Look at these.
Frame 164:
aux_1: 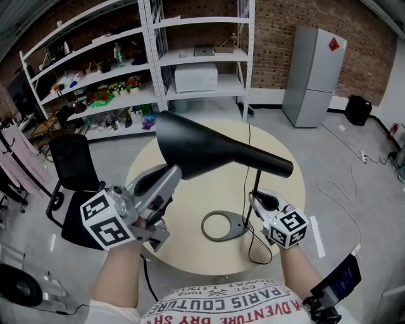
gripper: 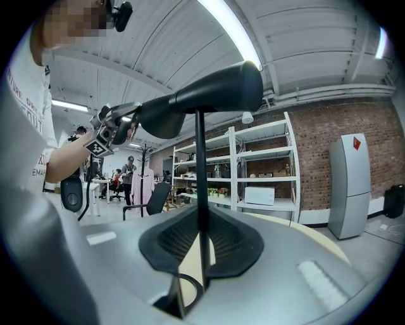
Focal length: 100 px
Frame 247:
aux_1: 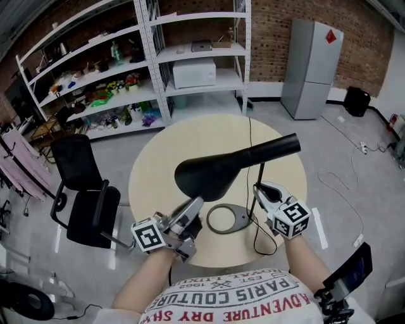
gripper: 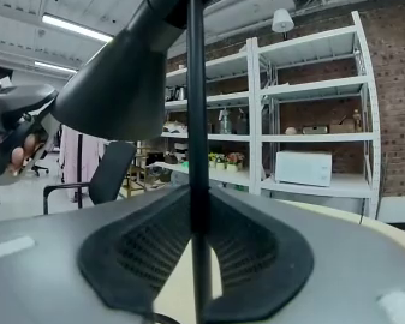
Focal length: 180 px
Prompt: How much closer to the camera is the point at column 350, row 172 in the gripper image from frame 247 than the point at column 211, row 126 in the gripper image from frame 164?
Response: 1.17 meters

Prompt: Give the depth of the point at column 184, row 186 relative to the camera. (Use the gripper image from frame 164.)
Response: 3.22 meters

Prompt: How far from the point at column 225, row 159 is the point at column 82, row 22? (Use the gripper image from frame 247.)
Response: 3.26 meters

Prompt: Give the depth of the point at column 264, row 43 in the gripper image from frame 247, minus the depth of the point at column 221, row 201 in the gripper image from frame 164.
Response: 0.28 meters

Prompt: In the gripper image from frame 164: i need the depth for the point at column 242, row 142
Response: 2.10 meters

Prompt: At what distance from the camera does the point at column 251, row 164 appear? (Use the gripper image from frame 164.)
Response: 2.00 meters

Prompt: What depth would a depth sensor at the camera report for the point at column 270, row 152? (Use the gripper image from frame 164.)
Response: 1.25 meters

